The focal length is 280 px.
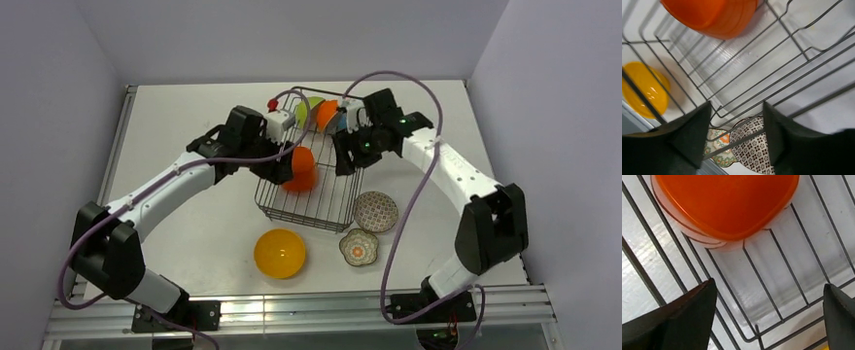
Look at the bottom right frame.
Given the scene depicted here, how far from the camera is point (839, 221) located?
292mm

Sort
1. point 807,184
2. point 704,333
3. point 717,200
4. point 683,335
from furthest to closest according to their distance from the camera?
point 807,184, point 717,200, point 704,333, point 683,335

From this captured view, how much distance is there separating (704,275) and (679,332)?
186 millimetres

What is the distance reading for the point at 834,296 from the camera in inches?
4.71

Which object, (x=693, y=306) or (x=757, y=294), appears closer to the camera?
(x=693, y=306)

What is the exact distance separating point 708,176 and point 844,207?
0.574 feet

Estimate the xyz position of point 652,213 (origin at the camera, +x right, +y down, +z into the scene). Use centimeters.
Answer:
(-7.9, -4.7, 27.6)

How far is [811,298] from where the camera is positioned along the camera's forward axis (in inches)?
11.83

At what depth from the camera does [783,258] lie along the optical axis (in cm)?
29.1

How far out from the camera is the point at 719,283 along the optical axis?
0.953 feet

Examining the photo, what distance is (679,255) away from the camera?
283 mm

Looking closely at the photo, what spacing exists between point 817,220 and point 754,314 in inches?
4.72

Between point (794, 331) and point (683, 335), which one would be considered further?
point (794, 331)

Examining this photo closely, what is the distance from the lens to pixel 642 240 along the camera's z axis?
0.279 meters

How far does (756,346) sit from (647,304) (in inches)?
4.65

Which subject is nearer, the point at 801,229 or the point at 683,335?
the point at 683,335

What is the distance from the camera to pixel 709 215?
0.181 m

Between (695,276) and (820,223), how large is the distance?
0.457 ft

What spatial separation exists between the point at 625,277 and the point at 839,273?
0.219m

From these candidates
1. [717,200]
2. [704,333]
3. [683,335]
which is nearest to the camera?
[683,335]

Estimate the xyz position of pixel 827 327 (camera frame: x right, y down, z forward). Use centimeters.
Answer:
(4.4, 3.3, 13.6)

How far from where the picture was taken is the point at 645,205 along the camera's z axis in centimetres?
27.4

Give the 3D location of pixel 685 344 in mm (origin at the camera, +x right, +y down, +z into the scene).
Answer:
(-19, 31, 110)
